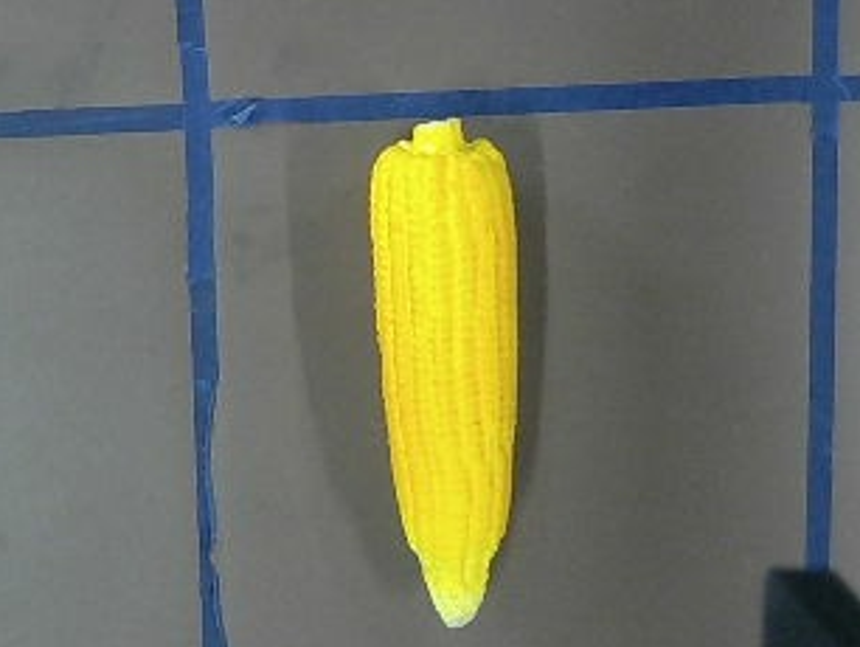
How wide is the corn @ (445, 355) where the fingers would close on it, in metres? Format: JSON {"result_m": 0.050}
